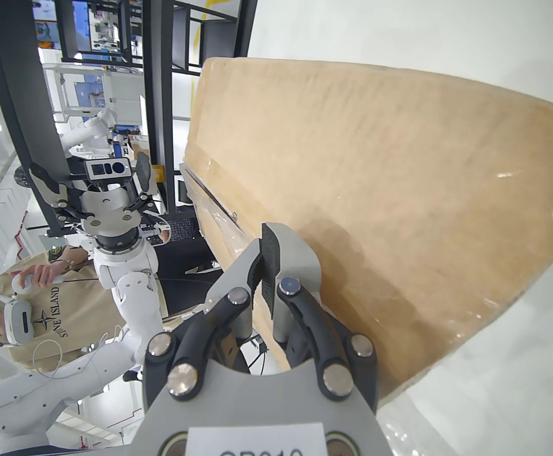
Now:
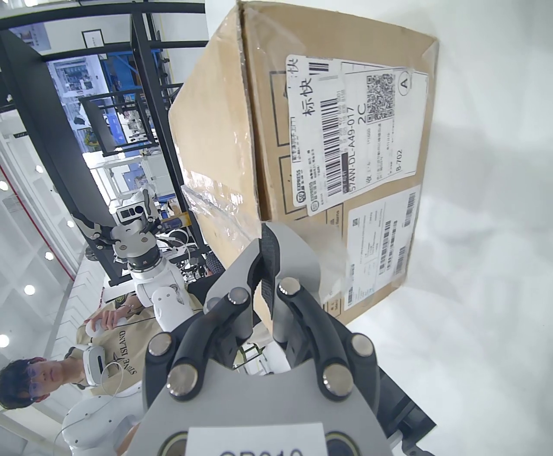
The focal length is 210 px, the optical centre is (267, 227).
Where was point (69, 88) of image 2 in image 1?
out of view
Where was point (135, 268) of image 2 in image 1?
[104, 247]
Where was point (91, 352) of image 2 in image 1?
[15, 307]
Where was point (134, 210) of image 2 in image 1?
[111, 166]
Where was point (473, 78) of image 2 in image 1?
out of view
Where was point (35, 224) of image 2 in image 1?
out of view
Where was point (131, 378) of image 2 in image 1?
[60, 340]
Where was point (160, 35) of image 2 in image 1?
out of view
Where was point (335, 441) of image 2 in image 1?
on the gripper
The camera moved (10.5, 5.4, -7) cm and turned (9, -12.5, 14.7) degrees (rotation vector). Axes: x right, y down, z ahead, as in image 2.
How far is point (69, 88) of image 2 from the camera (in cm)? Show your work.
Same point in image 1: out of view, so can't triangulate
Depth ≈ 210.8 cm
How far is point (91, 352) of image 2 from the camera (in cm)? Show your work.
Same point in image 1: (15, 307)
Lens distortion: too large to triangulate
Depth ≈ 78.4 cm
